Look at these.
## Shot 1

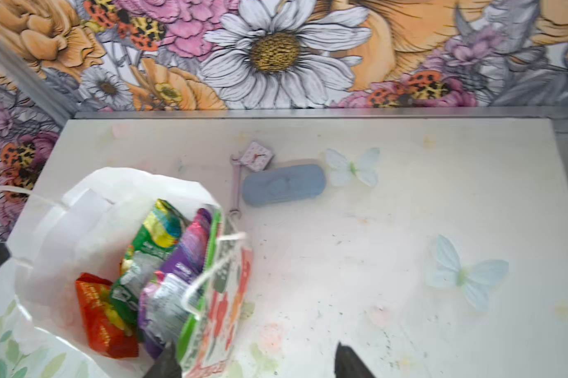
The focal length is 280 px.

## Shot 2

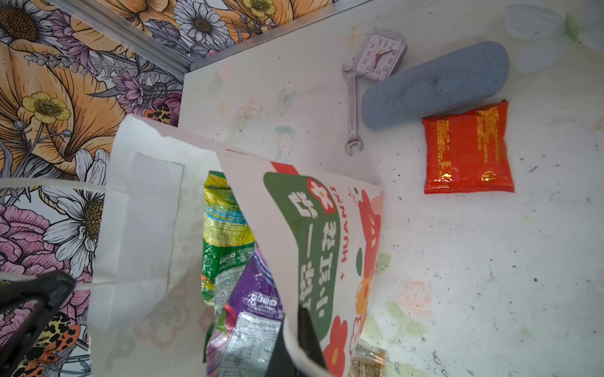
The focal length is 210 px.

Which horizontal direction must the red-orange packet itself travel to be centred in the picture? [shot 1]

right

